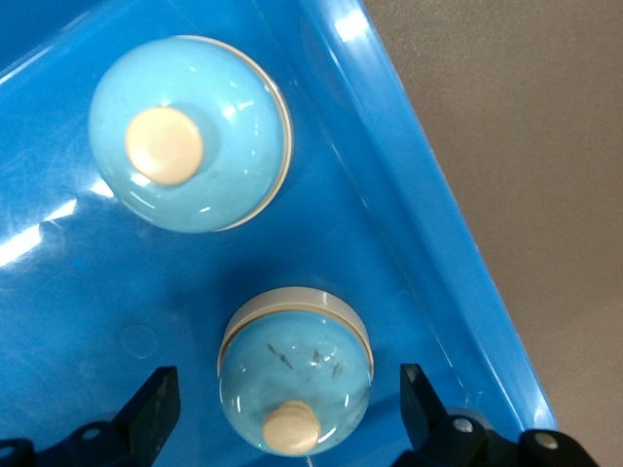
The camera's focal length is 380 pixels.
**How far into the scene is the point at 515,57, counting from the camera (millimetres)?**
134 mm

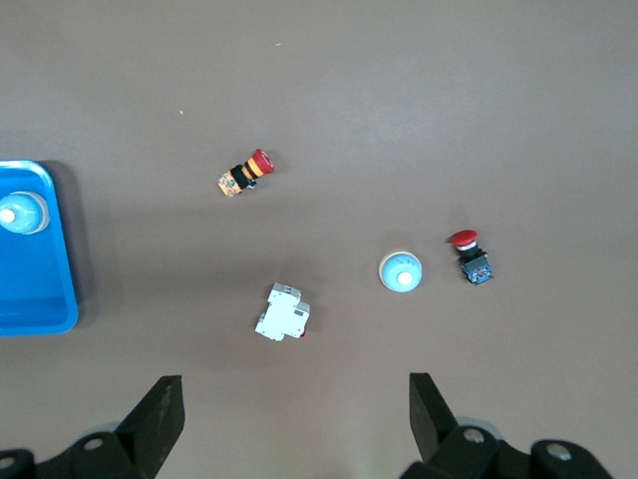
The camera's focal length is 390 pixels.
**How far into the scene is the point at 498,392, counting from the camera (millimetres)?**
645 mm

